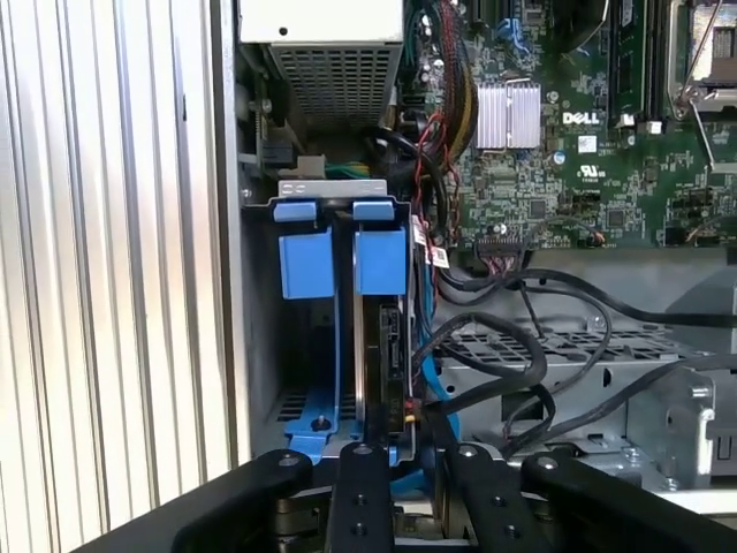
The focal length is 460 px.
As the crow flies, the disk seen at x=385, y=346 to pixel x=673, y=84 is 29.8 centimeters.
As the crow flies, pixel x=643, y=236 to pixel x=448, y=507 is 31.4 centimeters.
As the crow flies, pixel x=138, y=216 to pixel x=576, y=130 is 32.4 centimeters.
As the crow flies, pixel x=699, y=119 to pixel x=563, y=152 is 9.6 centimeters.
